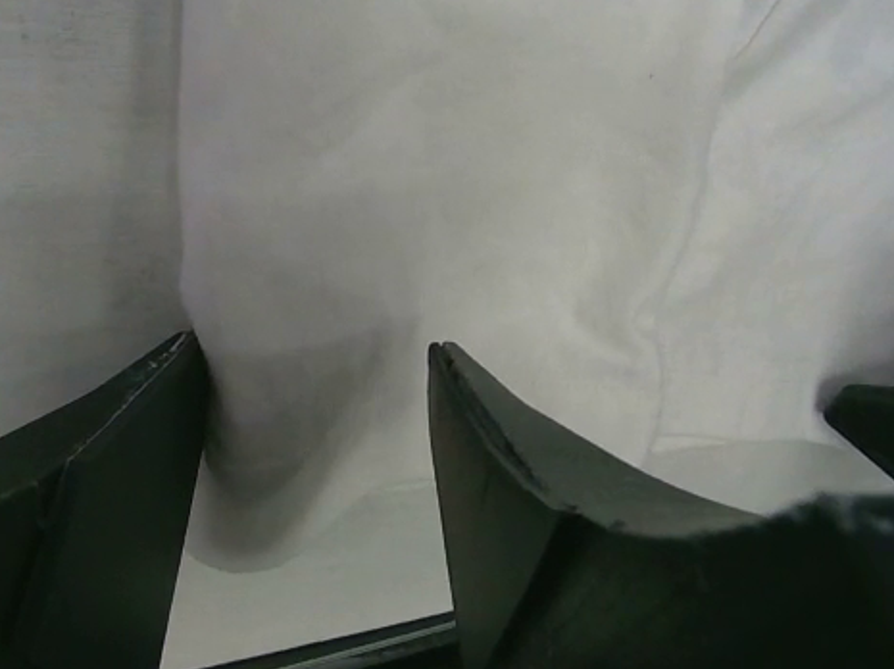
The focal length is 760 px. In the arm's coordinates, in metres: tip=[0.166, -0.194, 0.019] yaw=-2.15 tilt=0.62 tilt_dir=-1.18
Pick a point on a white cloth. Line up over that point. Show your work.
White cloth: at (571, 87)
Where the gripper would land: (309, 347)
Gap right in the image ~ 0.058 m
Gap up in the image ~ 0.048 m
Image right, in the arm's axes = (cos(yaw), sin(yaw)) = (cos(-2.15), sin(-2.15)) = (-0.547, -0.837)
Image up, in the arm's axes = (-sin(yaw), cos(yaw)) = (0.837, -0.547)
Move = gap right * image right + gap up * image up = 0.058 * (-0.547, -0.837) + 0.048 * (0.837, -0.547) = (0.008, -0.075) m
New position = tip + move = (0.166, -0.194) + (0.008, -0.075) = (0.174, -0.269) m
Distance to move = sqrt(0.008**2 + (-0.075)**2) = 0.075 m
Lined up before moving (within 0.02 m)? 0.075 >= 0.02, so no
